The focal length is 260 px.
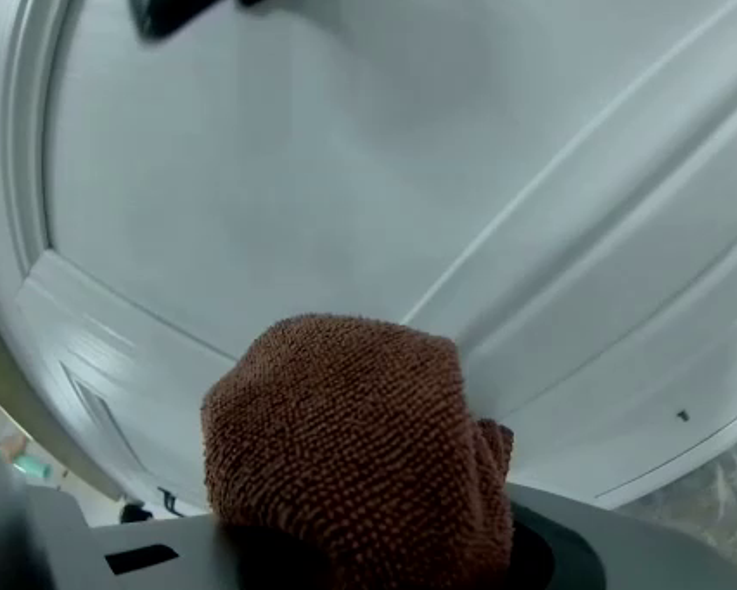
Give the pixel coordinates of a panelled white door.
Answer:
(587, 205)

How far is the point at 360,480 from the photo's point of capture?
0.211 ft

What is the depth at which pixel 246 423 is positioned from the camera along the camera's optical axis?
0.085 m

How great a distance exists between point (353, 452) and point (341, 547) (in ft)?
0.093

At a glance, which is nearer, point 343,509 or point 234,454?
point 343,509

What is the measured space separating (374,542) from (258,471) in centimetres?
4.3

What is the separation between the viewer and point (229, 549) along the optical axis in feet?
0.211

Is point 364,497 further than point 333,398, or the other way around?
point 333,398

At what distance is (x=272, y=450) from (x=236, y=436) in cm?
1.8

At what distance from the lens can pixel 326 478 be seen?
0.065 metres

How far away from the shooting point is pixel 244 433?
0.082m

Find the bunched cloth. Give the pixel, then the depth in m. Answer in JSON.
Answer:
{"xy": [353, 455], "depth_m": 0.070}

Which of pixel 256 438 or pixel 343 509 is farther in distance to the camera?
pixel 256 438

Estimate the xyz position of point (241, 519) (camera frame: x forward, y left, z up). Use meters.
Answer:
(0.068, 0.048, -0.074)

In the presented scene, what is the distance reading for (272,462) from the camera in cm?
7.1

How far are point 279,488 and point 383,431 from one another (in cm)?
3.7

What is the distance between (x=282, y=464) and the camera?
7.0 centimetres

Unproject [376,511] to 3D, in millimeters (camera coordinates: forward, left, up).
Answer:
(58, 0, -59)

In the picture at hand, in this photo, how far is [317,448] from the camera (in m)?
0.073
